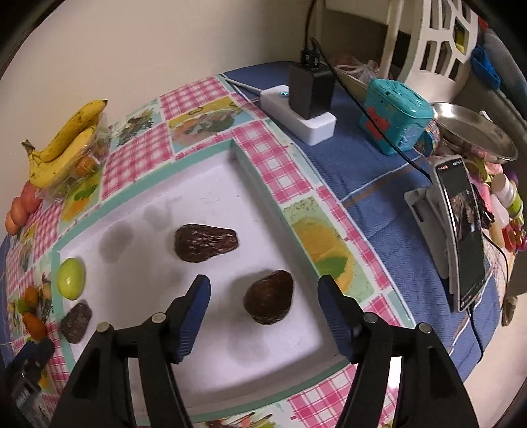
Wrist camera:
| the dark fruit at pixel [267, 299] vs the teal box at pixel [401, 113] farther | The teal box. |
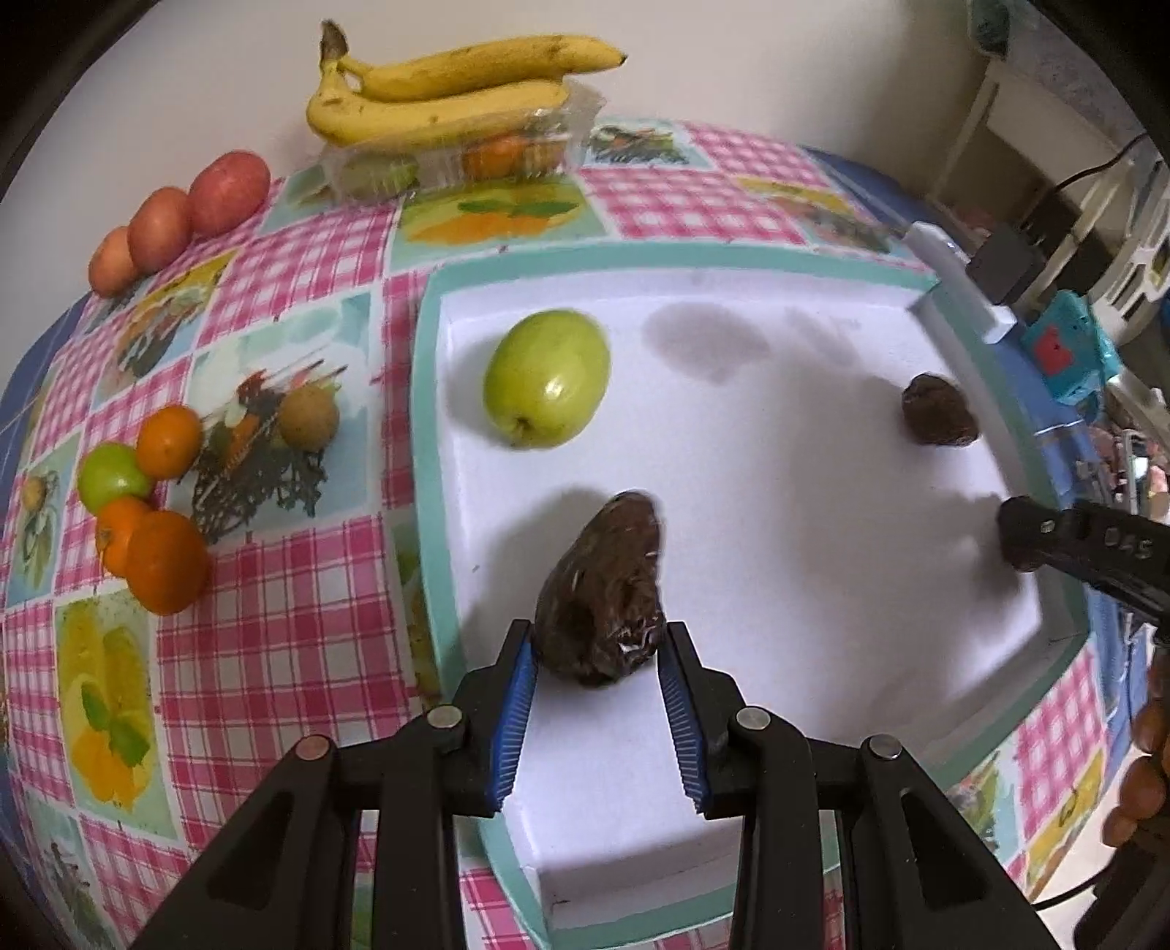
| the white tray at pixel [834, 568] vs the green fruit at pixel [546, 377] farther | The white tray. |
